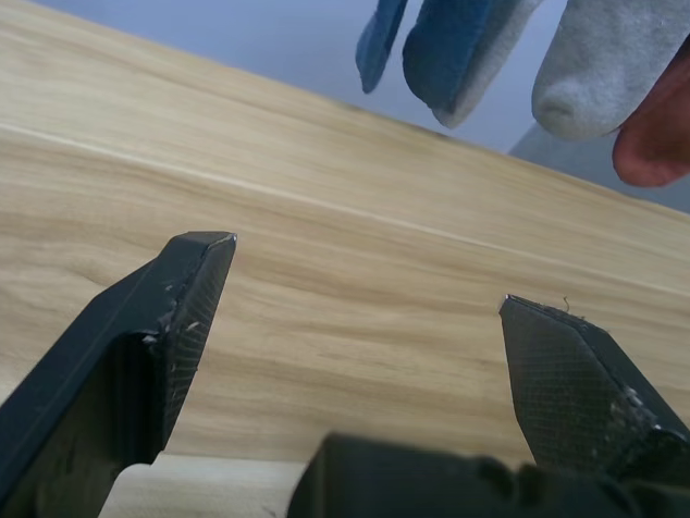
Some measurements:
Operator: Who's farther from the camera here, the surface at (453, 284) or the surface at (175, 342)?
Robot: surface at (453, 284)
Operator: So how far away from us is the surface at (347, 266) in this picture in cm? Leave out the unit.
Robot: 23.4
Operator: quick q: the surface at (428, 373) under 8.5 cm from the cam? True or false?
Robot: False
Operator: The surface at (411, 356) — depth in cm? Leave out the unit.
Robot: 20.9
